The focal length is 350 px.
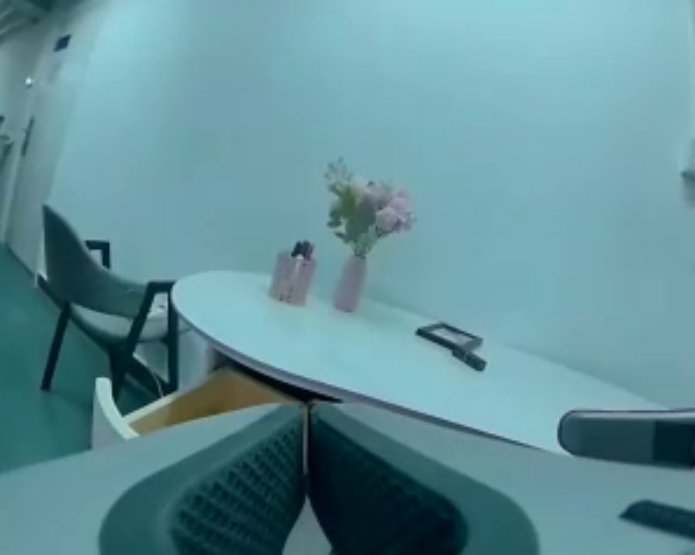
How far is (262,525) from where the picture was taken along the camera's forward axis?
89 millimetres

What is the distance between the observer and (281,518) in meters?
0.097

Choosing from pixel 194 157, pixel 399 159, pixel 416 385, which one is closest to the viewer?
pixel 416 385

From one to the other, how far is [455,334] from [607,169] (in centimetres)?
59.6

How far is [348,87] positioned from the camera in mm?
1069

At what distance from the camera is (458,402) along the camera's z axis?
0.504 m

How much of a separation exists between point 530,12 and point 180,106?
4.686ft

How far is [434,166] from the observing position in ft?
3.231

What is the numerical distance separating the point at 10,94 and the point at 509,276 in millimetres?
4598

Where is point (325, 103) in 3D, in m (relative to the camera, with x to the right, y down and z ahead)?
(-0.066, -0.587, 1.101)

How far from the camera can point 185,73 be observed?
1.357 m

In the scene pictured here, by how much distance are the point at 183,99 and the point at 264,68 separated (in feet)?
1.515

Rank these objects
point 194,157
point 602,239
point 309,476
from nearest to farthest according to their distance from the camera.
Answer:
point 309,476 < point 602,239 < point 194,157

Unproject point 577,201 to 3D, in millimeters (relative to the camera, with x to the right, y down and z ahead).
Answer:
(611, -184, 852)

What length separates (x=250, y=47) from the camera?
1213 millimetres

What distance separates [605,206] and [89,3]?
338.6cm

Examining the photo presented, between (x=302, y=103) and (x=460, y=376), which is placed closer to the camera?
(x=460, y=376)

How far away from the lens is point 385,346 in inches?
26.34

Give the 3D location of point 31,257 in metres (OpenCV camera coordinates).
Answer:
(-2.330, -0.081, 2.022)

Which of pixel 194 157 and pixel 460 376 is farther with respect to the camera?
pixel 194 157

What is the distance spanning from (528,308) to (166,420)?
0.874 meters

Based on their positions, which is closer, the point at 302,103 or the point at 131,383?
the point at 302,103

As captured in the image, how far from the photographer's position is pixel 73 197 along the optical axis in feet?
5.706
